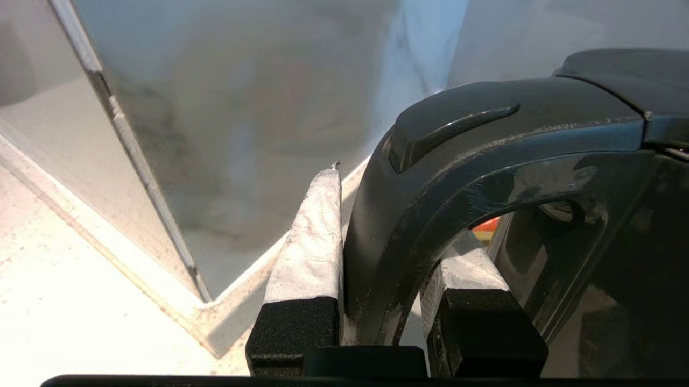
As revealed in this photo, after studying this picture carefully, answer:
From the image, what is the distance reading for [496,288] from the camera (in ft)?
0.280

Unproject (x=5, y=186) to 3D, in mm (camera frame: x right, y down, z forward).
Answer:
(-362, -11, 366)

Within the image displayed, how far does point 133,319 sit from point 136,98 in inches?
8.39

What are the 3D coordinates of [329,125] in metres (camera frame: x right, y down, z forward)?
(-0.014, -0.058, 0.281)

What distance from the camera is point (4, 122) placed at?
1.048 feet

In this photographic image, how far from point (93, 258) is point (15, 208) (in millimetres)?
117

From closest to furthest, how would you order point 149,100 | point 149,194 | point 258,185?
1. point 149,100
2. point 149,194
3. point 258,185

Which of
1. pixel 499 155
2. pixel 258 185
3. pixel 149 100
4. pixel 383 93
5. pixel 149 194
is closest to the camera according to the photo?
pixel 499 155

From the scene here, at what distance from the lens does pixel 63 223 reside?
1.108 ft

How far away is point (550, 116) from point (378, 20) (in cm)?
23.4

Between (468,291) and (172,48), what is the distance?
0.148 metres

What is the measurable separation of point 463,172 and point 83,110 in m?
0.162

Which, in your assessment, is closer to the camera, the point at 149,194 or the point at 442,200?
the point at 442,200

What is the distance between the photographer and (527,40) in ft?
1.202

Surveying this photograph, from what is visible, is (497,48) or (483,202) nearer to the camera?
(483,202)

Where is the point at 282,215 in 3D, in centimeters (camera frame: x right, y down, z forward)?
(-5.0, 1.4, 27.8)

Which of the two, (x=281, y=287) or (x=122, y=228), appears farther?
(x=122, y=228)

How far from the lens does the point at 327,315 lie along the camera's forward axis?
78 millimetres

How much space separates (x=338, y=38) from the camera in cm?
24.5

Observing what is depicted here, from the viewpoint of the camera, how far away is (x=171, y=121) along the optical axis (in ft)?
0.518

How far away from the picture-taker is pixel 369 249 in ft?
0.305

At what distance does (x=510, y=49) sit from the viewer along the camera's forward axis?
14.98 inches

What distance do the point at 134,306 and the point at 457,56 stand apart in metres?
0.424
